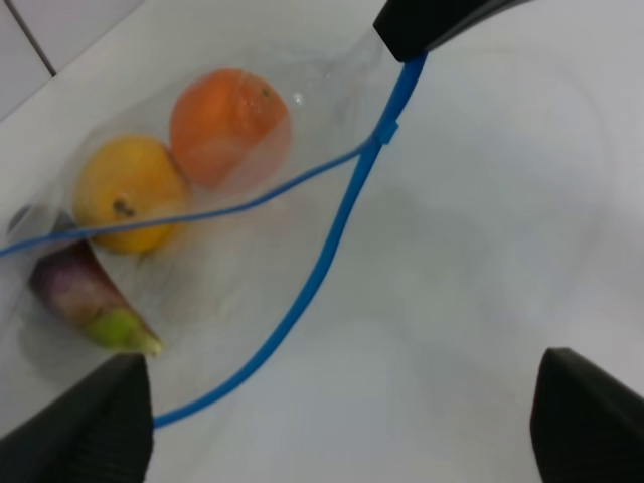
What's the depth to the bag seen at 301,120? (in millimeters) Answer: 461 millimeters from the camera.
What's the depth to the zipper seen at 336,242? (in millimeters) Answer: 406 millimeters from the camera.
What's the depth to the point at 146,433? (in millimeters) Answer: 121 millimeters from the camera.
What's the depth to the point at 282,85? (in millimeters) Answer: 480 millimeters from the camera.
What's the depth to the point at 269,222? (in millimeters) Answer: 417 millimeters from the camera.
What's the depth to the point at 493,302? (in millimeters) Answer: 381 millimeters from the camera.
